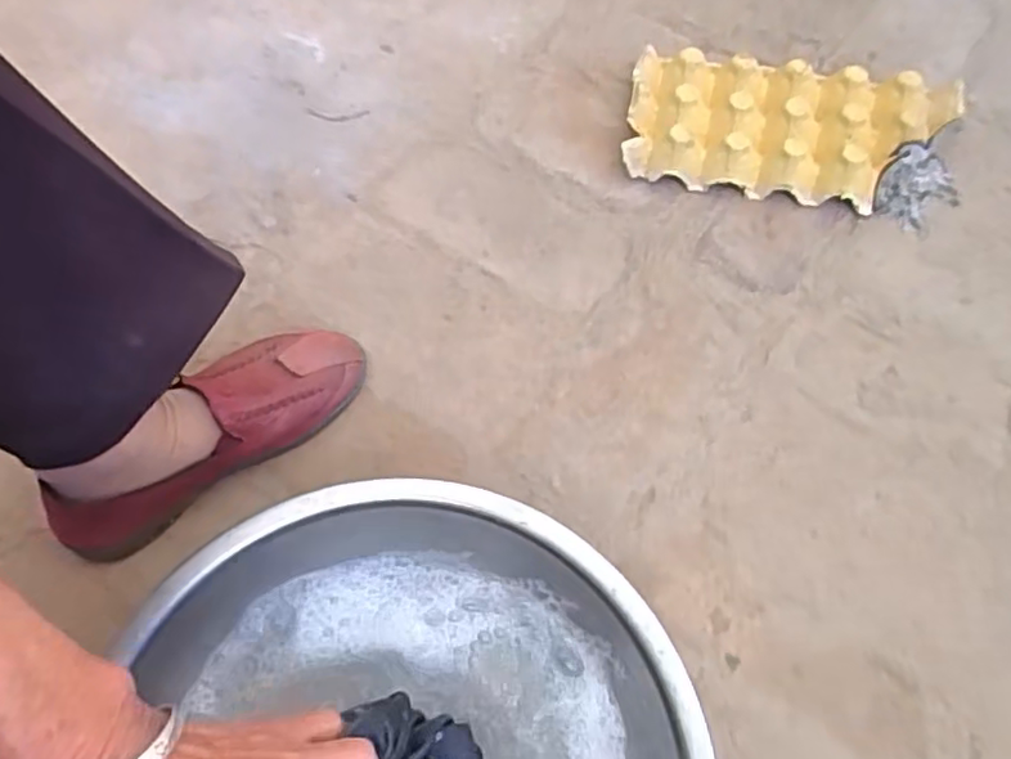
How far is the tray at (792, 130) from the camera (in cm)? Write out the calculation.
Opposite edges: (634, 66), (964, 114)
Physical span ≈ 30.8 cm
Span in the image = √((964 - 634)² + (114 - 66)²) = 333 px
Focal length ≈ 760 px
Depth = focal length × physical span / span in the image = 760 × 30.8 / 333 = 70.3 cm
